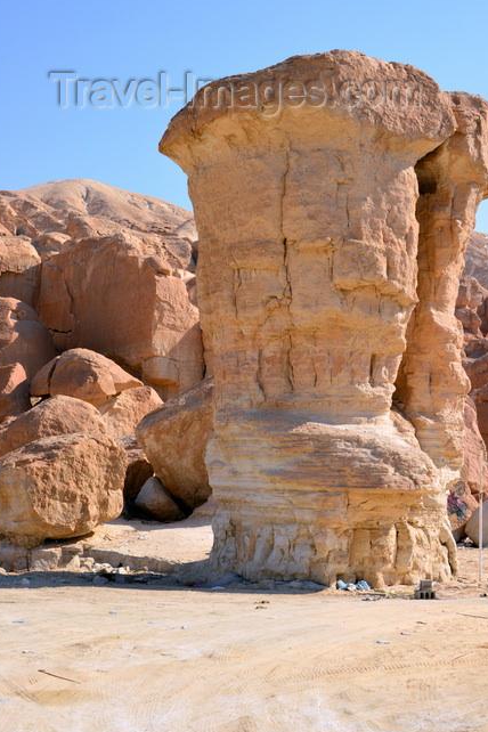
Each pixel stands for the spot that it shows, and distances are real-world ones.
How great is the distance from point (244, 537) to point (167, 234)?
2920cm

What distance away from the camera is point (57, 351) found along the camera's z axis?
2238cm

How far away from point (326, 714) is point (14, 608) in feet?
12.5

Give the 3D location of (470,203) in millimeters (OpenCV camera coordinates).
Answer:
(2936, -2107, 11289)

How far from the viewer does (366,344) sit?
375 inches

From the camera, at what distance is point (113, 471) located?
1212 centimetres

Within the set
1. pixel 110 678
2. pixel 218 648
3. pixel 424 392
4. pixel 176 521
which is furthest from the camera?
pixel 176 521

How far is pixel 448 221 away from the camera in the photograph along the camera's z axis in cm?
1115

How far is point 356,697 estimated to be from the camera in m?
4.65

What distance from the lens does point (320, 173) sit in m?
9.29

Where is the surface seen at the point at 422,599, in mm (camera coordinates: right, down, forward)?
(1775, 2319, 8628)

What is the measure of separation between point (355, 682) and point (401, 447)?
4.46 metres

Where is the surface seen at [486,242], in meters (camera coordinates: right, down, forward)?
(17.61, -8.99, 63.22)

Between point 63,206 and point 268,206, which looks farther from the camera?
point 63,206

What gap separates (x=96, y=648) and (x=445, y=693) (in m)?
2.28

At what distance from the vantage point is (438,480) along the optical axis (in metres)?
10.4

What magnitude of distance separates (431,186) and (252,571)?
5548 millimetres

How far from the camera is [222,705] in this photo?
4503mm

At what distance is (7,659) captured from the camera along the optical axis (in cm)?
531

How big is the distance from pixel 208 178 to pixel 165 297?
11.3 m

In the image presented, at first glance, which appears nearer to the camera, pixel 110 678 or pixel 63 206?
pixel 110 678

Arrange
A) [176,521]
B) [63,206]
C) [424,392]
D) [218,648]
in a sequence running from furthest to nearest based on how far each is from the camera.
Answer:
[63,206]
[176,521]
[424,392]
[218,648]

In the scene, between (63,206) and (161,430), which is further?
(63,206)
